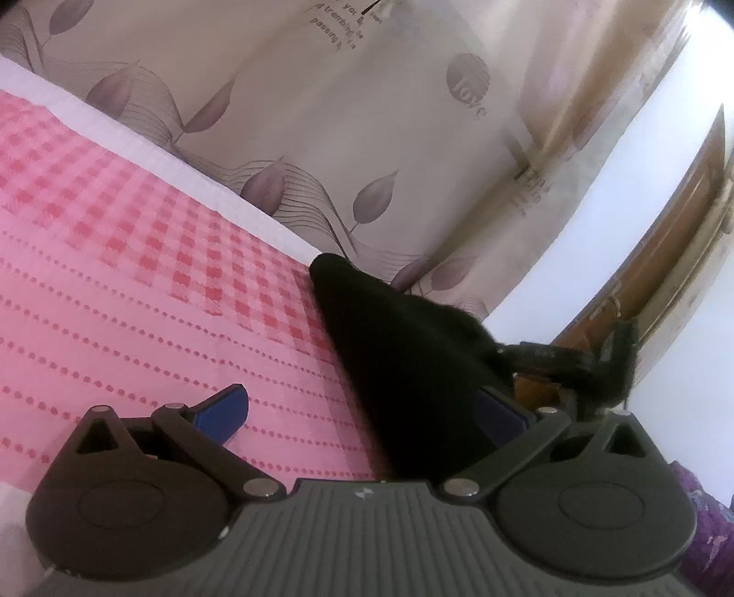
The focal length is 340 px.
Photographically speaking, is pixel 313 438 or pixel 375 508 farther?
pixel 313 438

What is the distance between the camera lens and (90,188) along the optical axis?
0.18 meters

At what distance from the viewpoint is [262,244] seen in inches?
13.68

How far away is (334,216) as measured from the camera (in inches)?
18.65

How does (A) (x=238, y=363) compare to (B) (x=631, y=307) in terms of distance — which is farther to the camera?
(B) (x=631, y=307)

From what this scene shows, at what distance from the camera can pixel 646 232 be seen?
2.634ft

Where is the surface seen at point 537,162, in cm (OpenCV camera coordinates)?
(29.5, -23.6, 48.3)

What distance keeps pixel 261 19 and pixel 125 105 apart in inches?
7.29

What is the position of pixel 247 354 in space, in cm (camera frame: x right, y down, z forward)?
(-7.0, 3.1, 20.3)

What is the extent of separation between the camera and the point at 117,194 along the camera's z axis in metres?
0.20

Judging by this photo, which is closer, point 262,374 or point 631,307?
point 262,374

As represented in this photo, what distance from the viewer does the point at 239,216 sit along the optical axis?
1.158 ft

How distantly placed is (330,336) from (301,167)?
0.23m

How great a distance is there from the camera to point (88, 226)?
159mm

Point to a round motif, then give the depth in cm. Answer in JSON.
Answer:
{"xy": [468, 82], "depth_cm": 39.3}

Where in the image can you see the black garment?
(403,367)

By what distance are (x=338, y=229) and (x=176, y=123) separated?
0.27 metres

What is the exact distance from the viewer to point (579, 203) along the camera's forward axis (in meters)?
0.59

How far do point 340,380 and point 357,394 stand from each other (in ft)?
0.06

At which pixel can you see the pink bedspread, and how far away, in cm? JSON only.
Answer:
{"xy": [137, 284], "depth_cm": 16.8}

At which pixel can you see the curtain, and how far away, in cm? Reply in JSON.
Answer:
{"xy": [367, 115], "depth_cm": 39.2}
